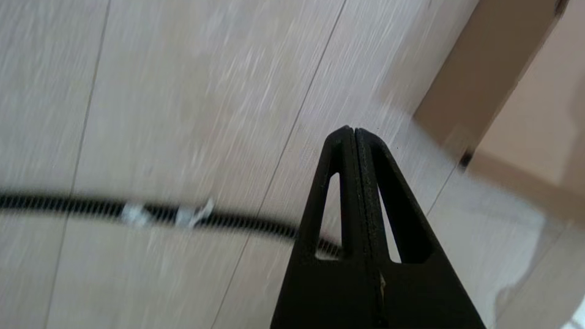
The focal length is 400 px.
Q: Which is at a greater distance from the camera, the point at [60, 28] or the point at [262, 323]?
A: The point at [262, 323]
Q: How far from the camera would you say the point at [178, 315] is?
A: Approximately 54.1 cm
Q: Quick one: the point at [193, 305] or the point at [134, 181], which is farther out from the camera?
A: The point at [193, 305]
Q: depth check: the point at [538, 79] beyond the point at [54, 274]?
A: No
